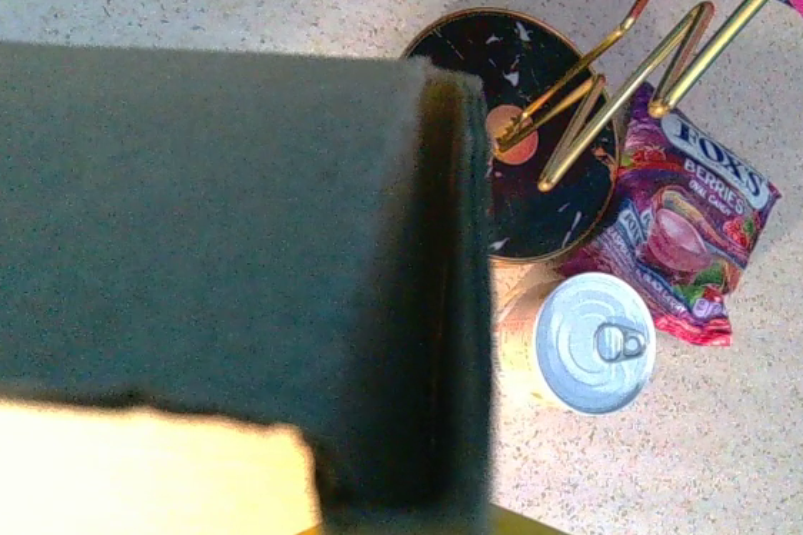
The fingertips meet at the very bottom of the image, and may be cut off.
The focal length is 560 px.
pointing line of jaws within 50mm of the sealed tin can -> no
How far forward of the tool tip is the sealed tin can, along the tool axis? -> about 191mm
